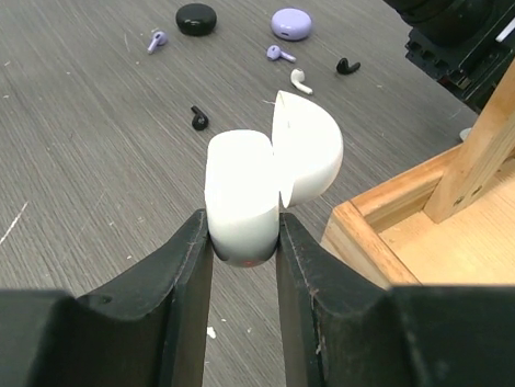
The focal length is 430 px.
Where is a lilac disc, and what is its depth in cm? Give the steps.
Position in the image: (290, 23)
Endpoints: (271, 24), (312, 24)
Size in pixels = 312 - 271 = 41 px
Physical size ≈ 4.9 cm
Distance from the camera = focal length × physical size / size in pixels = 430 × 4.9 / 41 = 51.4 cm
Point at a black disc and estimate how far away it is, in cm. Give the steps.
Position in the image: (196, 19)
Endpoints: (175, 20), (216, 20)
Size in pixels = 216 - 175 = 41 px
Physical size ≈ 4.7 cm
Distance from the camera = focal length × physical size / size in pixels = 430 × 4.7 / 41 = 49.3 cm
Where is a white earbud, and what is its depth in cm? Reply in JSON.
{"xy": [300, 82], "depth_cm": 46.5}
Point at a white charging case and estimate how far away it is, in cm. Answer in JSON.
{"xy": [248, 188], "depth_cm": 11.6}
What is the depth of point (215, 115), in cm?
42.5
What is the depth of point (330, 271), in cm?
9.1
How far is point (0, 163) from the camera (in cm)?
37.0
